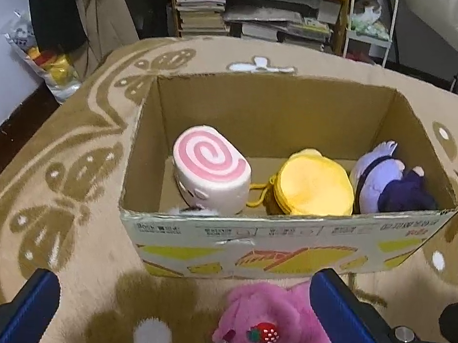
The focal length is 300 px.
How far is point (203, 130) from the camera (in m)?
0.277
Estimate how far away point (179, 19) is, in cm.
105.5
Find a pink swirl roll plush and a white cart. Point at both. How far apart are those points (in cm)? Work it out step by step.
Pink swirl roll plush: pixel (211, 172), depth ≈ 24.6 cm
White cart: pixel (372, 11), depth ≈ 84.6 cm
Difference in the image plane ≈ 98.1 cm
Depth difference = 84.6 - 24.6 = 60.0 cm
Straight-line distance = sqrt(difference in the image plane^2 + depth difference^2) = sqrt(98.1^2 + 60.0^2) = 115.0 cm
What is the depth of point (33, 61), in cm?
96.7
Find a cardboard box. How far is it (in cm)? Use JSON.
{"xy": [285, 252], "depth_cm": 19.5}
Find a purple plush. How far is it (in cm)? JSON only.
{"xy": [391, 184], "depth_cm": 20.9}
